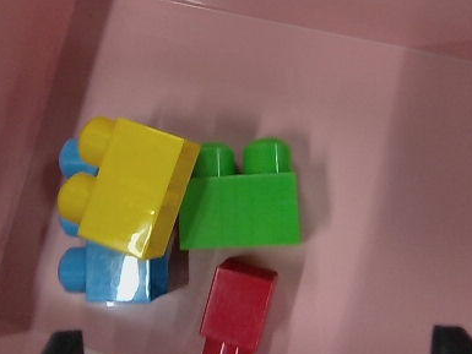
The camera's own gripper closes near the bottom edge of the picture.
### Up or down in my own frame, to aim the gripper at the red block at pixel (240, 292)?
Down

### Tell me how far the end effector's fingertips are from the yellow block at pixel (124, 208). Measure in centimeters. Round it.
About 13 centimeters

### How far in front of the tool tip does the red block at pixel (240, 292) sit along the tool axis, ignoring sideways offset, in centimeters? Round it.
About 14 centimeters

